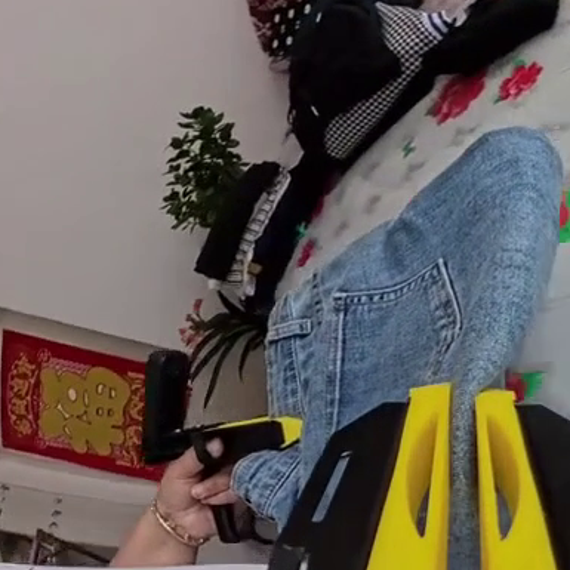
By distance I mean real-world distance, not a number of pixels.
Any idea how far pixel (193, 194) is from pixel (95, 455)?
1.94 metres
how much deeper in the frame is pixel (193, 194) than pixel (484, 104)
0.99 metres
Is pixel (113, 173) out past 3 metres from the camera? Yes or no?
no
